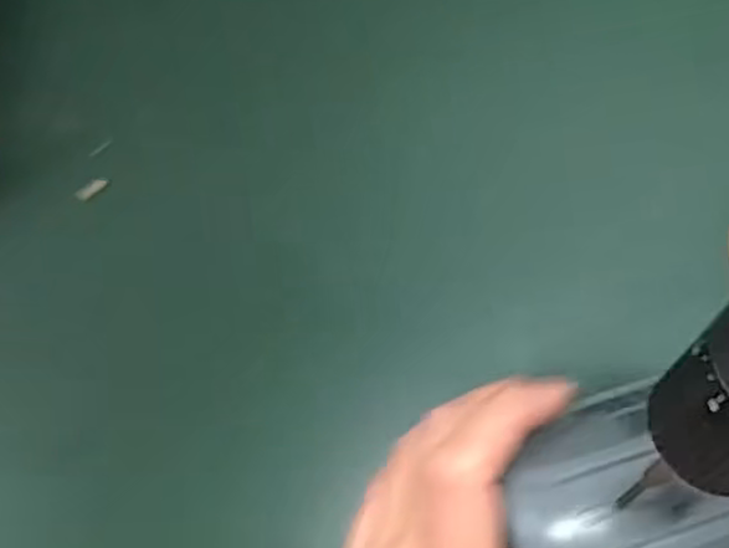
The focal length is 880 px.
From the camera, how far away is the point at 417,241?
0.563 meters

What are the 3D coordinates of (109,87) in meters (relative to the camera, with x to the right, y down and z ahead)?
(-0.117, -0.088, 0.441)

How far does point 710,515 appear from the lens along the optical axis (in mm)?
234

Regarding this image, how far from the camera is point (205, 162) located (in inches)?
19.06

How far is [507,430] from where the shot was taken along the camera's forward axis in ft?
0.817

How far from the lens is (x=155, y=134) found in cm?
46.3

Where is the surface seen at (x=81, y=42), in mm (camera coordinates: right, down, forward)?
(-127, -105, 430)

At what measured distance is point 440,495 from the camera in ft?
0.827

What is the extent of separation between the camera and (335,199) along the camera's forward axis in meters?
0.526

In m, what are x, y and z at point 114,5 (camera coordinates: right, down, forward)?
(-0.114, -0.125, 0.437)

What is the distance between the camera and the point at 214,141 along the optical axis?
1.557 feet

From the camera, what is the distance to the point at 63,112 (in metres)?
0.434
